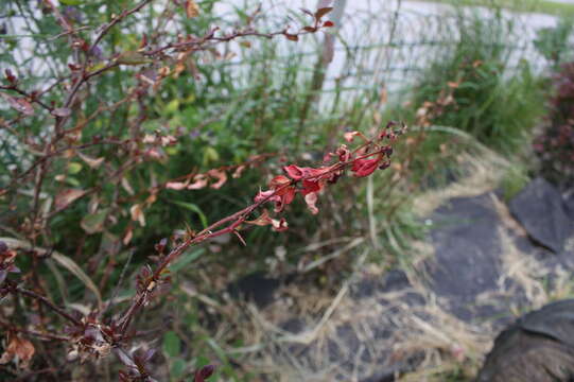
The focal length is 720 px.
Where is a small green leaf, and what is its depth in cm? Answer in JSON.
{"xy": [193, 209], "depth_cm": 73.0}
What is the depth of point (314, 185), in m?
0.48
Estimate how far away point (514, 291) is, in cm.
93.6
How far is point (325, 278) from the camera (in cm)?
86.3
